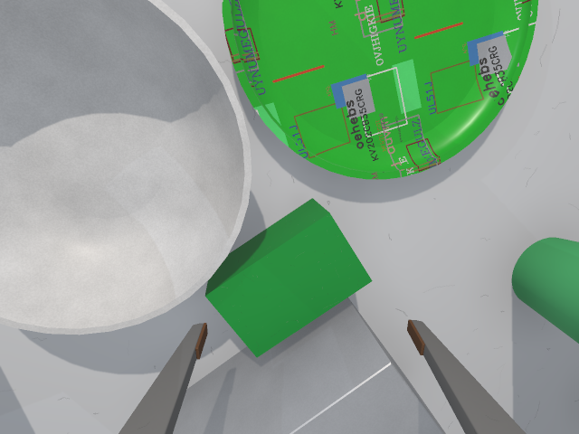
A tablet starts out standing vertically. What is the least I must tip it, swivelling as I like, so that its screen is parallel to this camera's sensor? 73 degrees.
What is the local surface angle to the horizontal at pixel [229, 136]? 62 degrees.
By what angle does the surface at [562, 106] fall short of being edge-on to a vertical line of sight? 90 degrees.
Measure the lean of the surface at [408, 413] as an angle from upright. 90 degrees.
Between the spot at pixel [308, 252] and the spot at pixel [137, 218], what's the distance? 9.3 centimetres.
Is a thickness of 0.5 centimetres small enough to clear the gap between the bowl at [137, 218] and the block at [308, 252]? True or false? True.
